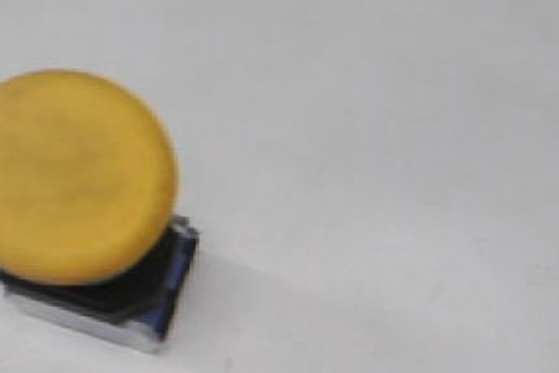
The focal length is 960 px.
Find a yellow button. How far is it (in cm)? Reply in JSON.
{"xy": [59, 159], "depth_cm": 16.2}
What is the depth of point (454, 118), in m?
0.256
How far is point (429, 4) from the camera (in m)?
0.263
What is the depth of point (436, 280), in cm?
24.5
